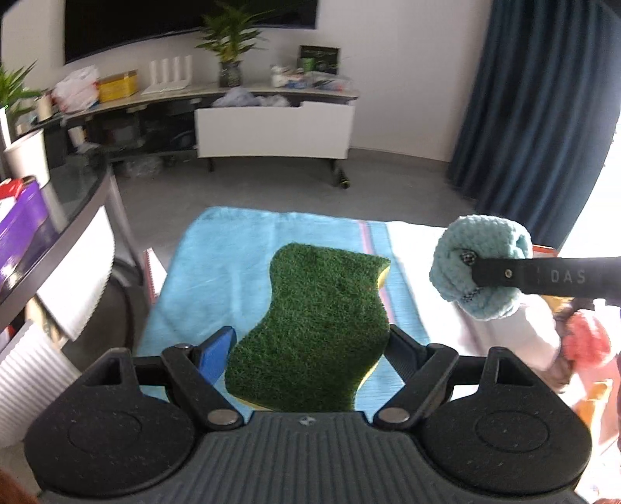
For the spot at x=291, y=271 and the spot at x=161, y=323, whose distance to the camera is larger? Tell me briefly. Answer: The more distant is the spot at x=161, y=323.
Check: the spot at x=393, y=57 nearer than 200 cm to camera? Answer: Yes.
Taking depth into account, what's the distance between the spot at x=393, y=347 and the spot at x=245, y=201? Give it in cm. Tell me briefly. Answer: 114.0 cm or so.
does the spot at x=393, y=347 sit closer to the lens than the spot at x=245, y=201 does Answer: Yes.
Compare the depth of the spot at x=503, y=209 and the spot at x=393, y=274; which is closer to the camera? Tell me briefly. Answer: The closer one is the spot at x=393, y=274.
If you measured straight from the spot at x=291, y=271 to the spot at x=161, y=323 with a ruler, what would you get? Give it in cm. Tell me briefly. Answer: 18.7 cm
